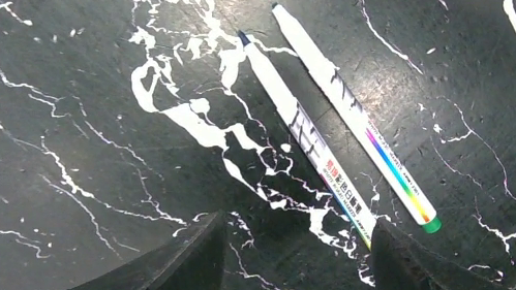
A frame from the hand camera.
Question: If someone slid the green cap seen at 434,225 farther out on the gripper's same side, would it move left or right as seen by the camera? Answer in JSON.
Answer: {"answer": "right"}

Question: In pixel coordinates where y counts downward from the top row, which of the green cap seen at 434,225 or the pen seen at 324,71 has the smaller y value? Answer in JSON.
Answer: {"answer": "the pen"}

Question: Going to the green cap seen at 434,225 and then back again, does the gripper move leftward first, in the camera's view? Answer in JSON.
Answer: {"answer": "no"}

